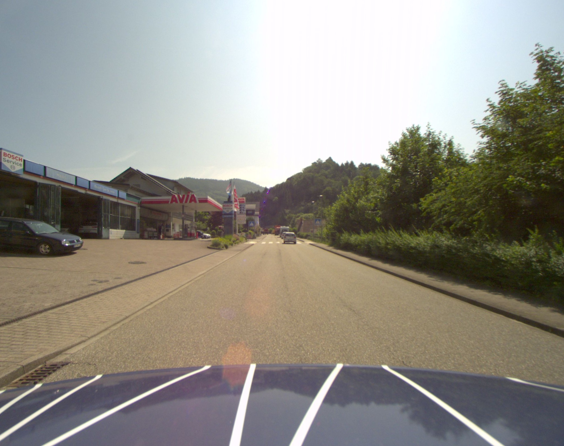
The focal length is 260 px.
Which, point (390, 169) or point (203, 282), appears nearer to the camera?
point (203, 282)

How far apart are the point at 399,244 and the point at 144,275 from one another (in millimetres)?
10978

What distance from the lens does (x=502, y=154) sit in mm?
10870

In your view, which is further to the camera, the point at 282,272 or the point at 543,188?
the point at 282,272

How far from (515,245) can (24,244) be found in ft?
60.1

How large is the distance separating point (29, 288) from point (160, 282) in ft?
11.0

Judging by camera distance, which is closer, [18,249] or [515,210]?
[515,210]

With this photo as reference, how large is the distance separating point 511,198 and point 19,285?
14.2 meters

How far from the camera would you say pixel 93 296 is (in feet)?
19.8

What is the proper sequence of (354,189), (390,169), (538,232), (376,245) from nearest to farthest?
(538,232) → (376,245) → (390,169) → (354,189)

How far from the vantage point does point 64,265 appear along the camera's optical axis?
9.18 meters

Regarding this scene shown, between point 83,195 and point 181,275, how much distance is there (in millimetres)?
20186

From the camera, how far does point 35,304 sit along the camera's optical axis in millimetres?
5008

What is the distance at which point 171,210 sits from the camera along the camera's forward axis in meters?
33.0

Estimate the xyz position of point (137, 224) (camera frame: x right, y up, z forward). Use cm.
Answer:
(-1616, -21, 2677)

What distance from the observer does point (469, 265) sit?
26.5 ft

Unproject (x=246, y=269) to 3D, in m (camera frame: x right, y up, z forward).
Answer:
(-1.70, -2.14, 11.43)

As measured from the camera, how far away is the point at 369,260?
15.9 meters

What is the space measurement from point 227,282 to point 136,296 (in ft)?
9.98

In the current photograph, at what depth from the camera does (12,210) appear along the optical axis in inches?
593

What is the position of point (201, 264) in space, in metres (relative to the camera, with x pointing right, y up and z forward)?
(-4.22, -2.14, 12.72)

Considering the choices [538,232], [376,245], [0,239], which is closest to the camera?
[538,232]

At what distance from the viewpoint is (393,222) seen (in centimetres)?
1765
